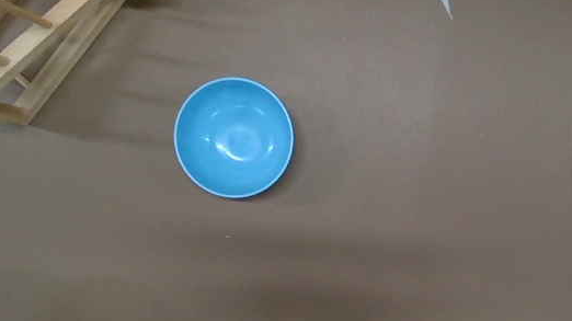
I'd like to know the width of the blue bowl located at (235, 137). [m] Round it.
Approx. 0.13m.

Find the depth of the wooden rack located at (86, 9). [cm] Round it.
Approx. 46cm.

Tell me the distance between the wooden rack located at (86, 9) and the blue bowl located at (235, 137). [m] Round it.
Approx. 0.21m.

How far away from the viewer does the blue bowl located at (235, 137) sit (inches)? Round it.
Approx. 20in.

